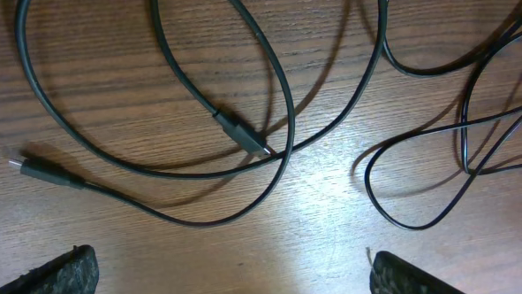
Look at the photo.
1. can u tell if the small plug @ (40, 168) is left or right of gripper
Left, no doubt.
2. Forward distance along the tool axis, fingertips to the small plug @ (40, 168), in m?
Around 0.078 m to go.
